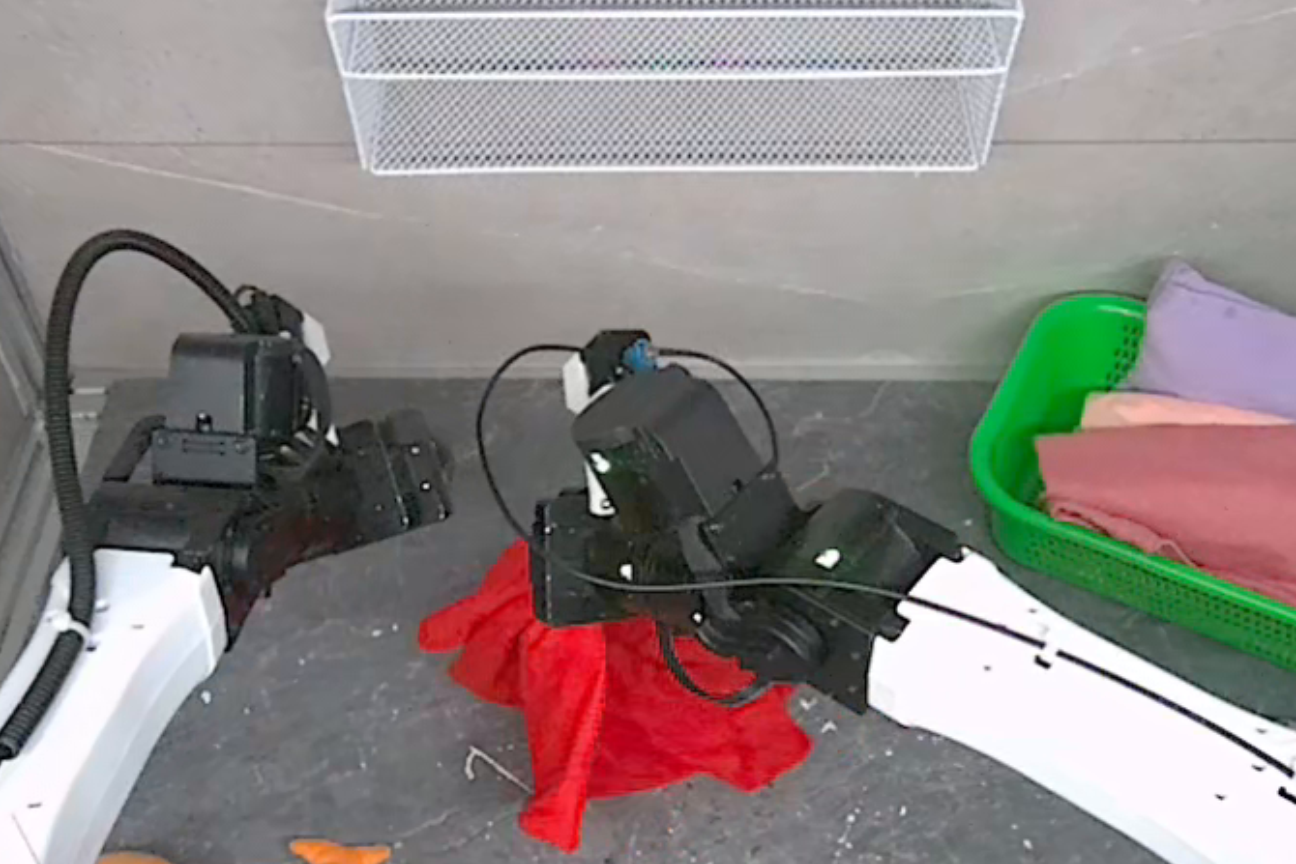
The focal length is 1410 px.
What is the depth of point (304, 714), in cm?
102.0
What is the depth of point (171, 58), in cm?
102.9
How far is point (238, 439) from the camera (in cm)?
66.0
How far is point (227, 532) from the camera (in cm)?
61.2
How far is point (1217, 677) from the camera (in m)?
1.039
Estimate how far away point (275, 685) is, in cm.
103.9
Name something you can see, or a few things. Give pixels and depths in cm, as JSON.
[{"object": "purple t shirt in basket", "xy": [1200, 339], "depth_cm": 109.3}]
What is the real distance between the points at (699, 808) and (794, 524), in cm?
40.6
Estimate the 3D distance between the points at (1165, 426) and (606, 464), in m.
0.626
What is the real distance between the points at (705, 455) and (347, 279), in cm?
66.0
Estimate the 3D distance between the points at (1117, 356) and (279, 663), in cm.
71.9
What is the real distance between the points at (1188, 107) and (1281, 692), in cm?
44.3
